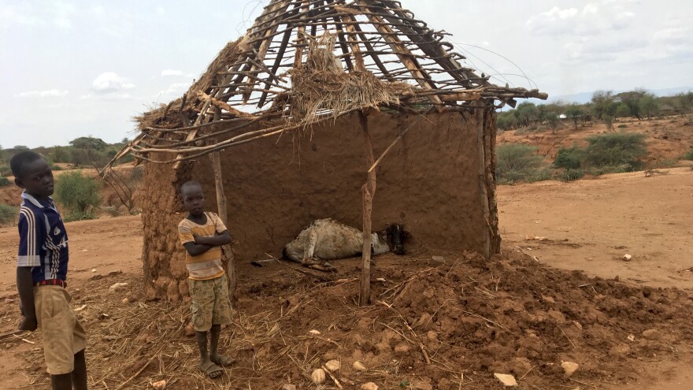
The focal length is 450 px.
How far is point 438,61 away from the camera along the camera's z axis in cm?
519

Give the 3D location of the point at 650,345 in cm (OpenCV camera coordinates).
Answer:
(226, 112, 334)

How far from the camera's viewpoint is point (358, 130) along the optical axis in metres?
5.61

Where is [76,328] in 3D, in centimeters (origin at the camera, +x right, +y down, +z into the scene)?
(-158, 79, 263)

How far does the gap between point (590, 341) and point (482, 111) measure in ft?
7.98

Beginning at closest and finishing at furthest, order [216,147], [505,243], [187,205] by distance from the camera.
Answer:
[187,205], [216,147], [505,243]

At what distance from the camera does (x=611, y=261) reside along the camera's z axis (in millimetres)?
5758

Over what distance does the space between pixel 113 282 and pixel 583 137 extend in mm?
22139

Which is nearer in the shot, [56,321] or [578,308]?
[56,321]

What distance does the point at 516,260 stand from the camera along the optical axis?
4.85 metres

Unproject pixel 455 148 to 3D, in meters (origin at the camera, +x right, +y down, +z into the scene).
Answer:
(1.25, -0.53, 5.14)

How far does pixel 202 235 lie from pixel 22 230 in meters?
0.96

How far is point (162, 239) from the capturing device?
14.4 ft

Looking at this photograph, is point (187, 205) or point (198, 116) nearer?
point (187, 205)

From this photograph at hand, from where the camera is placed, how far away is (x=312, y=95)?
139 inches

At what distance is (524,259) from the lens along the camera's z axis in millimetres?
5105

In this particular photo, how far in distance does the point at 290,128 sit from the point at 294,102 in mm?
252

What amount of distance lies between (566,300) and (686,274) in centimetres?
231

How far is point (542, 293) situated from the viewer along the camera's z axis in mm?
3990

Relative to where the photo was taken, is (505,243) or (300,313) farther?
(505,243)

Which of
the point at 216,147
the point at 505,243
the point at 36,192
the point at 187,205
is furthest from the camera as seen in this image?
the point at 505,243

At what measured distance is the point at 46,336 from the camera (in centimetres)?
241

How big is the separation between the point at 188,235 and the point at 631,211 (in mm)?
8577
